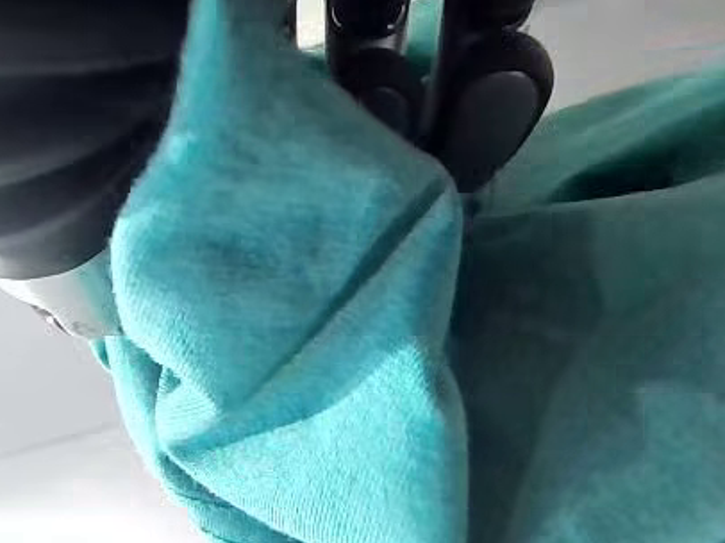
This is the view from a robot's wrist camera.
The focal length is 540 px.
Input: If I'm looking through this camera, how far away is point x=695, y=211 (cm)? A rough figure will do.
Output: 9 centimetres.
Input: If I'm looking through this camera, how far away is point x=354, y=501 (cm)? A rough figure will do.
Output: 7 centimetres.
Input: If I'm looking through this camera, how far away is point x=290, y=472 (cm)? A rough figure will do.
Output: 7 centimetres.
